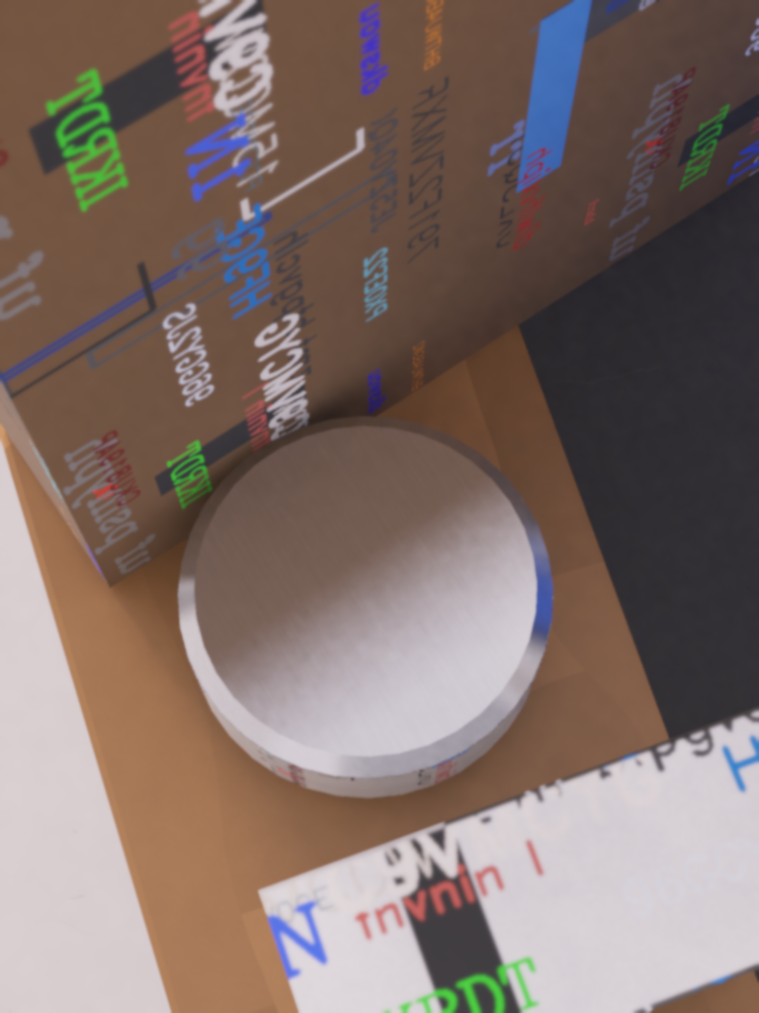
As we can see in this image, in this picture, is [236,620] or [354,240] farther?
[236,620]

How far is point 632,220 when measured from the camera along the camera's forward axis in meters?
0.45

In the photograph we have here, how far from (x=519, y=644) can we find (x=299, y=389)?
7.5 centimetres

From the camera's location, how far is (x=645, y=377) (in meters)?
0.46

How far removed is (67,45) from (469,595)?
0.19m

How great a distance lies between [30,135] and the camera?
25.5 centimetres

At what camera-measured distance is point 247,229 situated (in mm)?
321

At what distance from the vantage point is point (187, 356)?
1.153 ft

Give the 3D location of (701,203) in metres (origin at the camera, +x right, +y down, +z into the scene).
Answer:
(0.084, -0.079, 0.467)

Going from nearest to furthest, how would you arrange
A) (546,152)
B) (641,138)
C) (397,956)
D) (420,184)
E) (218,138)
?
(397,956)
(218,138)
(420,184)
(546,152)
(641,138)

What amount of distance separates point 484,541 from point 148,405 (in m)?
0.09

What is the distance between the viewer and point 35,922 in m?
1.08

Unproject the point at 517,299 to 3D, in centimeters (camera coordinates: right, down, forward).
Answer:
(3.4, -5.1, 44.2)

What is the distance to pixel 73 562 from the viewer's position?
1.445ft

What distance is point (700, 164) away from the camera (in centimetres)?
44.1

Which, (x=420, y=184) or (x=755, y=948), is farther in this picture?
(x=420, y=184)

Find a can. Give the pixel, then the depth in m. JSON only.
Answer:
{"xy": [366, 605], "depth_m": 0.400}

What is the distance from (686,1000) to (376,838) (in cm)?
8.0
